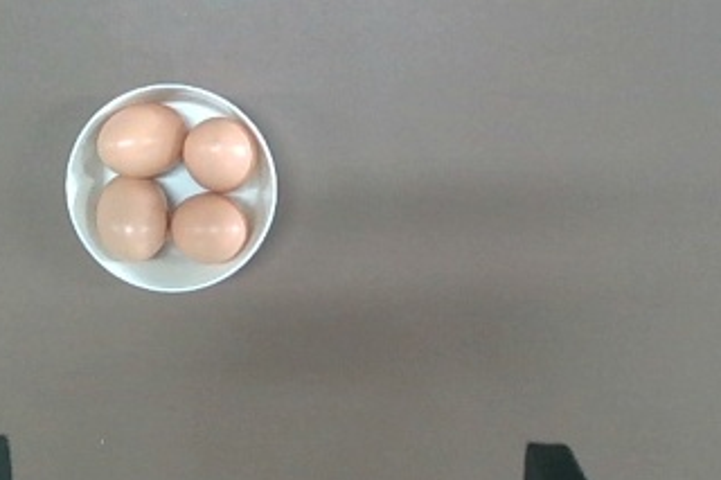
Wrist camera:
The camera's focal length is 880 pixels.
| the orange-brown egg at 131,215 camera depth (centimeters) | 49.3 |
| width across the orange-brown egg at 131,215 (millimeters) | 41 |
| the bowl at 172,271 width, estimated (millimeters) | 119 |
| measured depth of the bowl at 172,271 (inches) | 20.0 |
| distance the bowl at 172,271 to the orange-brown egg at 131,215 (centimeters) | 4.3 |
